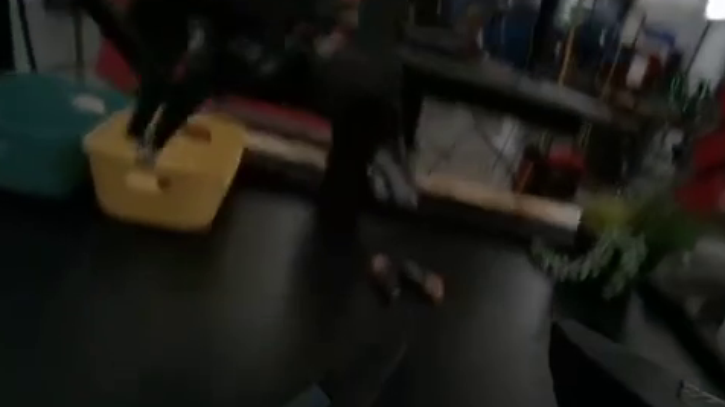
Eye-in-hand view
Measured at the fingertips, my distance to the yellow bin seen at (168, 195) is 36.7 cm.
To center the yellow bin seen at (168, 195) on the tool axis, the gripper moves 22.5 cm left and 3.9 cm down.
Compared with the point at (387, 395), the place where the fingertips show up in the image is higher.
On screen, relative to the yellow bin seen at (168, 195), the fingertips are lower.
